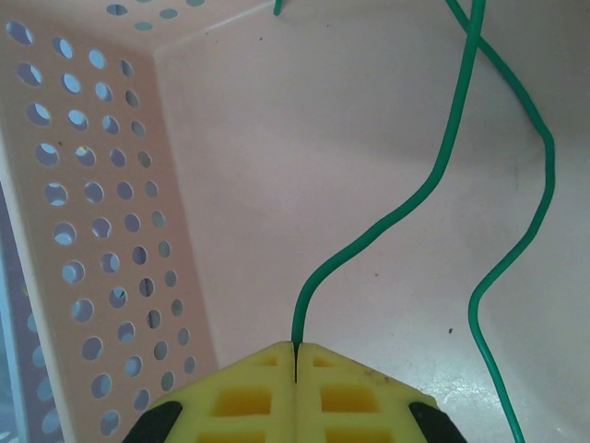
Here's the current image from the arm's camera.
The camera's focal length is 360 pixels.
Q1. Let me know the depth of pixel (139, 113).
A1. Approximately 17.2 centimetres

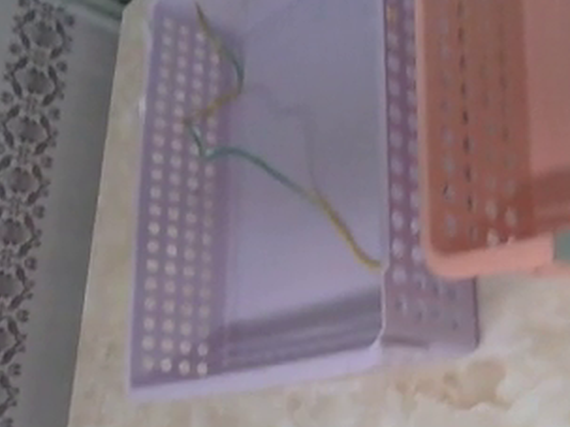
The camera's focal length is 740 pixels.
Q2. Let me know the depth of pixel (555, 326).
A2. Approximately 36.0 centimetres

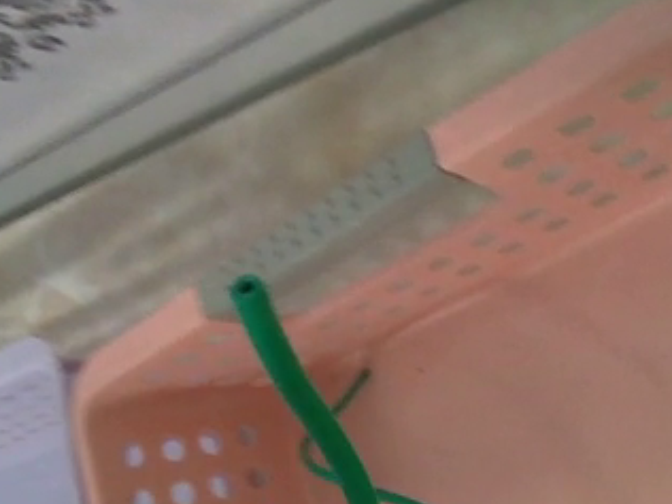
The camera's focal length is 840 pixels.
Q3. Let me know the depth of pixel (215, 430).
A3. Approximately 28.5 centimetres

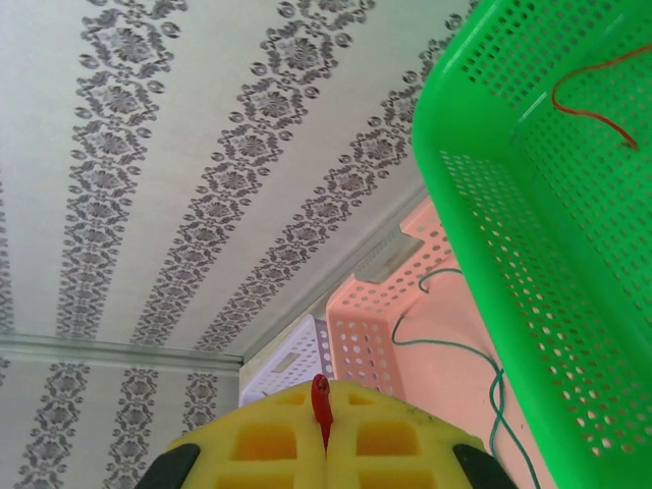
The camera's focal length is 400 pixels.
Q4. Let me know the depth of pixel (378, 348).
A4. Approximately 45.7 centimetres

